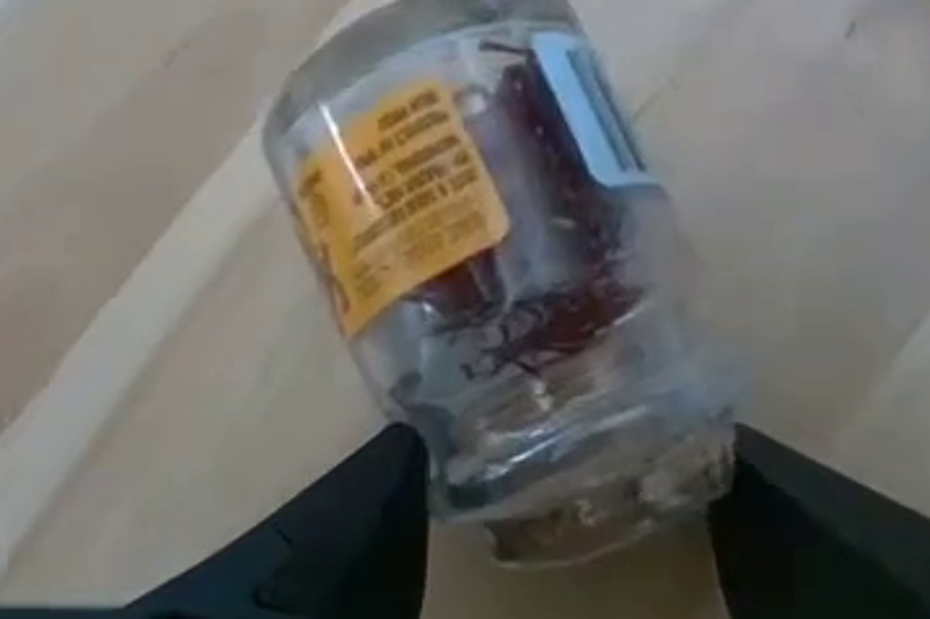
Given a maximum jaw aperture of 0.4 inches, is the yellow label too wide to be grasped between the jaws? yes
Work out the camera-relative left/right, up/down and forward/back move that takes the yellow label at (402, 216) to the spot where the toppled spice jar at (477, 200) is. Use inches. 0.3 inches to the right / 0.1 inches up / 0.1 inches back
